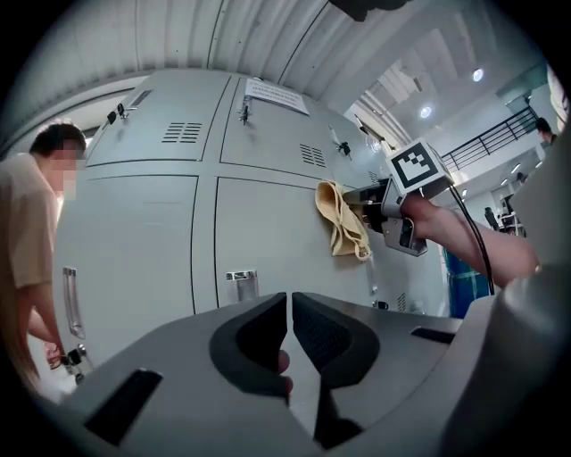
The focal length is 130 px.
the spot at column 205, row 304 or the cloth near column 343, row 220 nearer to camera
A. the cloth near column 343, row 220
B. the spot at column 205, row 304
B
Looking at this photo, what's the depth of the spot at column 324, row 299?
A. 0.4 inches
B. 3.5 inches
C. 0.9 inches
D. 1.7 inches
B
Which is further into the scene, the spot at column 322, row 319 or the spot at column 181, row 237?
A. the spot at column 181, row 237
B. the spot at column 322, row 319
A
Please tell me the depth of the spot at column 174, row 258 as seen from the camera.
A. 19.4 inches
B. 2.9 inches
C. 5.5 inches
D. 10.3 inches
C
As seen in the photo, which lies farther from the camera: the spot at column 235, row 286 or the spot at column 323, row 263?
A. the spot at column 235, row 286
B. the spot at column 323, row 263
B
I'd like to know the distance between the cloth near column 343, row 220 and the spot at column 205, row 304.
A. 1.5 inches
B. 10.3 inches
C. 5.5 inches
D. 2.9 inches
B
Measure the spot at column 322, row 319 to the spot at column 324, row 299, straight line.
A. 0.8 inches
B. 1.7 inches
A
